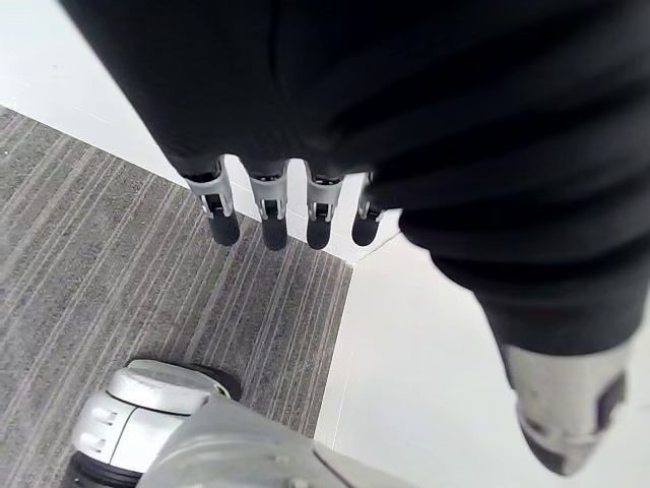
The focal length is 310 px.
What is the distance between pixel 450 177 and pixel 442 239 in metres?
0.02

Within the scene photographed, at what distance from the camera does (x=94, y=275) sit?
49.9 centimetres

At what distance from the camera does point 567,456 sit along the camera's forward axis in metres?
0.11

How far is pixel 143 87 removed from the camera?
64 millimetres

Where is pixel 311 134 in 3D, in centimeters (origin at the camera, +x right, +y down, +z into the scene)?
(-0.5, -2.8, 7.2)

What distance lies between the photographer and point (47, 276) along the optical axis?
472mm

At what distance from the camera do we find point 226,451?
17.3 centimetres

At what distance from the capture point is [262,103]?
66 mm

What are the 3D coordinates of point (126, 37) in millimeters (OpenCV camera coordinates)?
(-35, -37, 53)

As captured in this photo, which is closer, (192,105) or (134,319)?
(192,105)

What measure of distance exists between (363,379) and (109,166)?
23.33 inches

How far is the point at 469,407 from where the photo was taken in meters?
0.30

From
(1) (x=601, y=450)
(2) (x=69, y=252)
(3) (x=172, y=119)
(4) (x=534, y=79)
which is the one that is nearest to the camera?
(4) (x=534, y=79)

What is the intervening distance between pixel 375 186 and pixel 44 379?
581 mm

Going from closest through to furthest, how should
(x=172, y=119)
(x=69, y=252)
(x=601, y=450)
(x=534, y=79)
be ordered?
1. (x=534, y=79)
2. (x=172, y=119)
3. (x=601, y=450)
4. (x=69, y=252)

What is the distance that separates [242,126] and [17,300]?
586 mm

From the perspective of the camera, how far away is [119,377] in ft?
0.78

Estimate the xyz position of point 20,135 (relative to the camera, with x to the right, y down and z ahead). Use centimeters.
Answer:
(-53.3, -20.0, 52.3)

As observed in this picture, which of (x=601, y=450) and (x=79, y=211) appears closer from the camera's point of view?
(x=601, y=450)

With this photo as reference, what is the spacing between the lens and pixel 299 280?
646 millimetres

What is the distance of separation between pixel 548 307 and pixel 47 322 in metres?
0.61

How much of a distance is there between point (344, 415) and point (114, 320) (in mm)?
406
